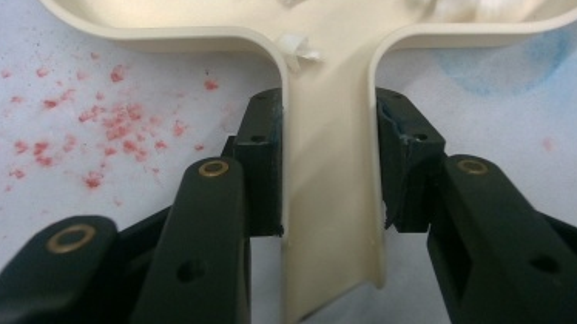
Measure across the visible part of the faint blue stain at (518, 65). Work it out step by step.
True size ≈ 3.9 cm
Edges: (449, 76), (564, 58)
Size in pixels = sqrt((564 - 449)^2 + (76 - 58)^2) = 116 px
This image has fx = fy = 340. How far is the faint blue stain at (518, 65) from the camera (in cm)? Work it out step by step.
Depth = focal length * true size / size in pixels = 340 * 3.9 / 116 = 11.4 cm
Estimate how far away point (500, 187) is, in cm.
6.3
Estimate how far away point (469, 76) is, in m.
0.112
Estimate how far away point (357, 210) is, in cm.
9.7
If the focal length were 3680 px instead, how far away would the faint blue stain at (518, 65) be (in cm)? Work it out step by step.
Depth = focal length * true size / size in pixels = 3680 * 3.9 / 116 = 123.7 cm
